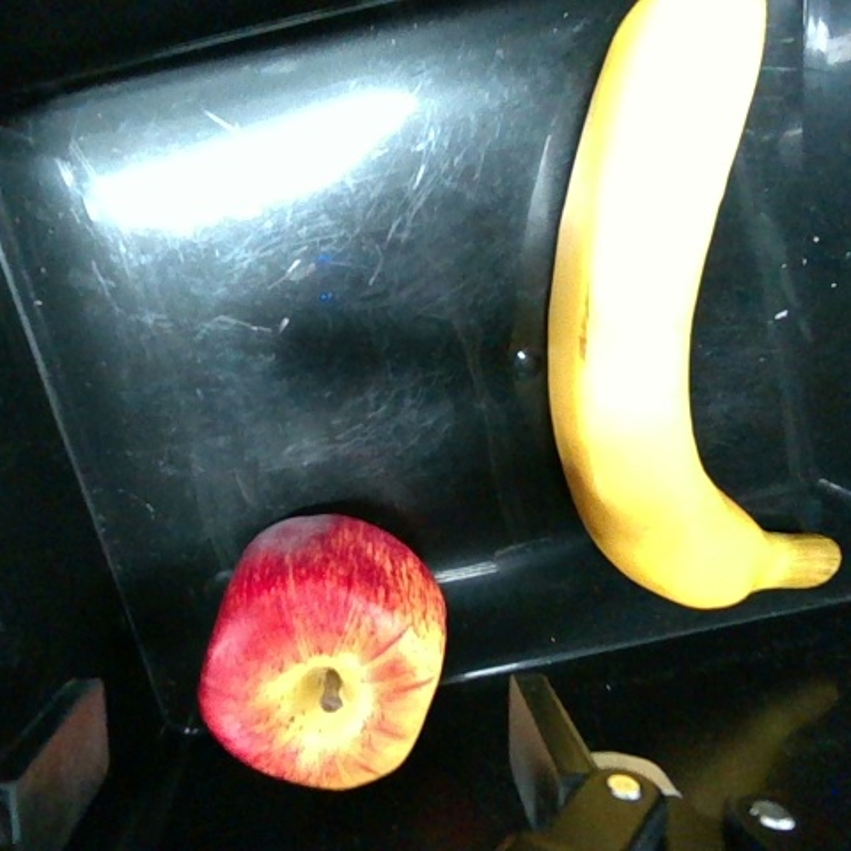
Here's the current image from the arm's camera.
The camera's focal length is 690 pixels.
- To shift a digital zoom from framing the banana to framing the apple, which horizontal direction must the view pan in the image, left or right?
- left
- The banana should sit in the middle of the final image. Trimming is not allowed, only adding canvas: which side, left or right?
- right
